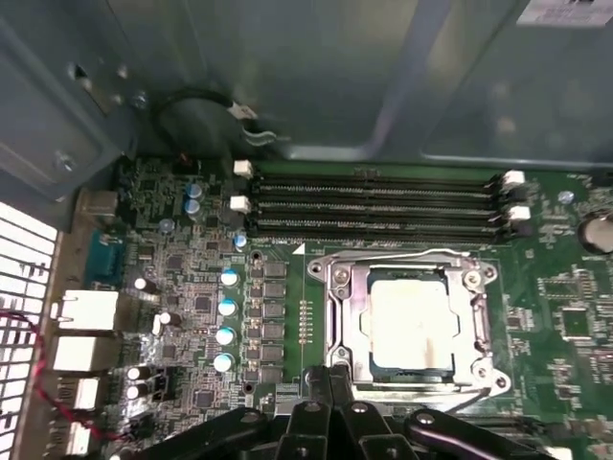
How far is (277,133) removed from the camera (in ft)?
0.667

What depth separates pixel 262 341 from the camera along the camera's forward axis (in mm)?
194

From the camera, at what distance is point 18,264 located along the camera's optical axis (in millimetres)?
145

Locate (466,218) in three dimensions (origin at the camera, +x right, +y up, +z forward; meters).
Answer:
(0.091, 0.010, 0.214)

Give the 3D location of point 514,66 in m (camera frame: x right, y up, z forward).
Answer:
(0.083, 0.067, 0.148)

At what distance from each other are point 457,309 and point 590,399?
0.267 ft

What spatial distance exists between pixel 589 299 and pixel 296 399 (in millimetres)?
169

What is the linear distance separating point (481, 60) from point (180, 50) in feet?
0.384

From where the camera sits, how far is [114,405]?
0.182 meters

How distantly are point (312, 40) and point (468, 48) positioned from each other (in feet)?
0.192

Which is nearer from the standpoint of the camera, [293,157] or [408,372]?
[408,372]

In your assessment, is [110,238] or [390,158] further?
[390,158]

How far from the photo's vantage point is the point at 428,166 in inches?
8.85

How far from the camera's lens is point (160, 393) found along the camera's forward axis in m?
0.178

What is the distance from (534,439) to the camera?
0.178 meters

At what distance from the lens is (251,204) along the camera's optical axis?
0.668 ft

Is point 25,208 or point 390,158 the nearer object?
point 25,208

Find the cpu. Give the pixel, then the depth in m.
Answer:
(409, 320), 0.192 m
